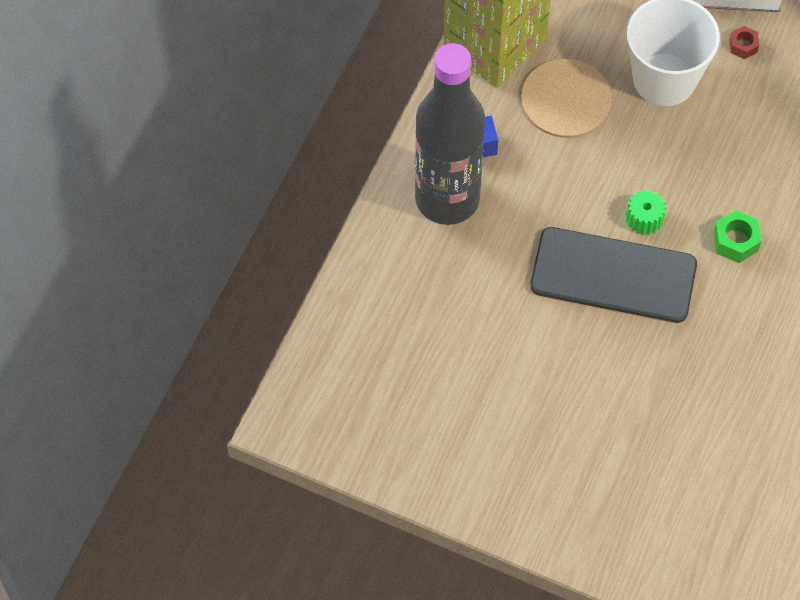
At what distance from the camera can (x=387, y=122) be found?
10.237ft

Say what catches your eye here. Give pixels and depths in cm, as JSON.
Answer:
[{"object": "bottle", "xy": [449, 142], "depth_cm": 188.9}, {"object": "phone", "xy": [614, 274], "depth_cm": 198.3}]

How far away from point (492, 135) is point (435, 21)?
1.20m

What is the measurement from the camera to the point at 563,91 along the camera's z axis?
2076mm

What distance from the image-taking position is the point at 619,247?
199.6 cm

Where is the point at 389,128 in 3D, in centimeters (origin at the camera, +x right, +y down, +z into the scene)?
(-1.5, -24.3, 311.6)

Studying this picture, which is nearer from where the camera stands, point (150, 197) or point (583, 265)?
point (583, 265)

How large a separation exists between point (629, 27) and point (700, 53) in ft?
0.27

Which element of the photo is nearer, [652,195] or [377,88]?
[652,195]

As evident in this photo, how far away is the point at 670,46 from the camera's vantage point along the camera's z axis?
208.7 cm

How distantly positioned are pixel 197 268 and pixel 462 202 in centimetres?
92.1

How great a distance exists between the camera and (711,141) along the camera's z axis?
2056mm

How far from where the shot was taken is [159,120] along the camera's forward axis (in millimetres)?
2482

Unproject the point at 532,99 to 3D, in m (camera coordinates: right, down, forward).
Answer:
(0.125, -0.189, 2.072)

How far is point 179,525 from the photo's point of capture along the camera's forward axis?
2846mm

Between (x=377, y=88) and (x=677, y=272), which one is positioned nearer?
(x=677, y=272)

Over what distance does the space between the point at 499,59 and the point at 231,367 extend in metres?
1.01

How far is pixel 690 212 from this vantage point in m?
2.02
